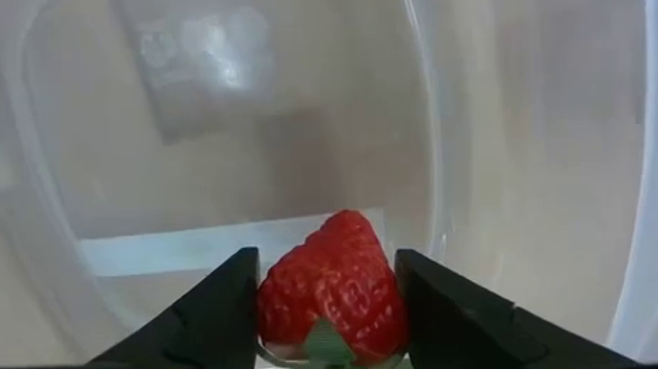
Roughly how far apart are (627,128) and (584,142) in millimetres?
11

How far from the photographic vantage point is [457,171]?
0.125 m

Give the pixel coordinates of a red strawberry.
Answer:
(331, 306)

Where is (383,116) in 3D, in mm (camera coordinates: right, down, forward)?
(14, -18, 120)

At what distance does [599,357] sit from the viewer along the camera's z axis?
61mm

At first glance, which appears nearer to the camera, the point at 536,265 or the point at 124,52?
the point at 124,52

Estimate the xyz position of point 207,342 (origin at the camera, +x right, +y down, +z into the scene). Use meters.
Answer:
(-0.017, 0.022, 0.063)

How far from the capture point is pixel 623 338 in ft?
0.485

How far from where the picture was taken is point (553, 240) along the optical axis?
135mm

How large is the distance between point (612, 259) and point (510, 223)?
3.4cm

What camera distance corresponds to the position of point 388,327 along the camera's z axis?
0.090m

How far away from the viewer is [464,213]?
13.0 centimetres

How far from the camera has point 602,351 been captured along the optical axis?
64 mm

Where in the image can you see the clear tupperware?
(199, 121)

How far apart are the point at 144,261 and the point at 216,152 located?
41 mm

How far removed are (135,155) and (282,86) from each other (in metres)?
0.044

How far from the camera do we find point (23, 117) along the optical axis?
4.55 inches

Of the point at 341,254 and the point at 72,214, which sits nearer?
the point at 341,254

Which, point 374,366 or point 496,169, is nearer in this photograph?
point 374,366
